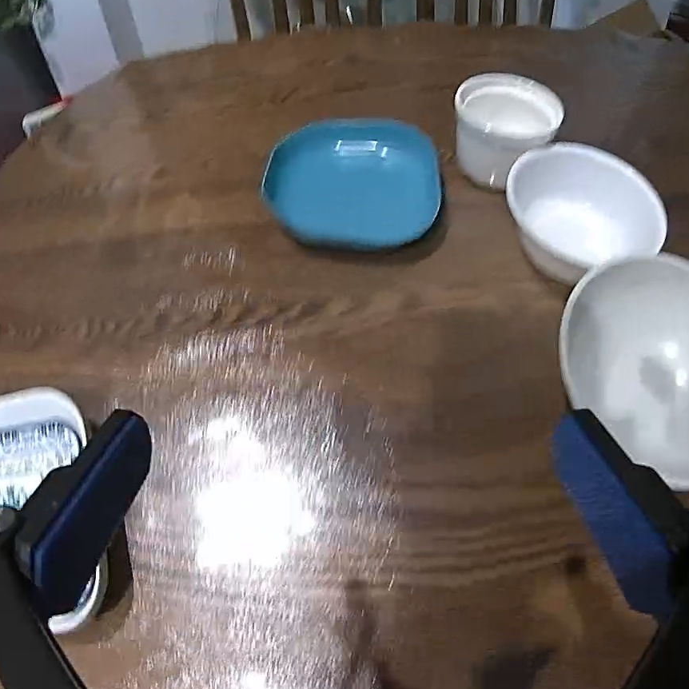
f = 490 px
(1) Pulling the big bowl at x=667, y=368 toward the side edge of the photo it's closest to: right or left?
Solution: Right.
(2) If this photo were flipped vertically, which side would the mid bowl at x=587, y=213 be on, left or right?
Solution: Right.
